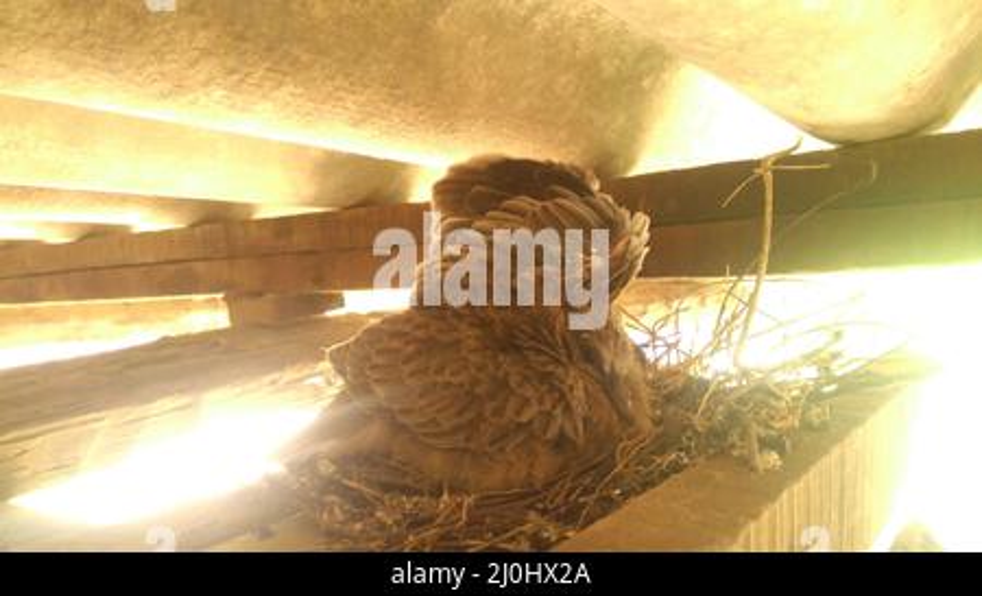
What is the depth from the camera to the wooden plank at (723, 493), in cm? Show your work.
Edge pixels: (558, 549), (918, 384)
True size across the line of sight ≈ 16.5 cm
Size in the image = sqrt((918 - 558)^2 + (549 - 384)^2) = 396 px
Focal length ≈ 560 px
Distance = focal length * true size / size in the image = 560 * 16.5 / 396 = 23.3 cm
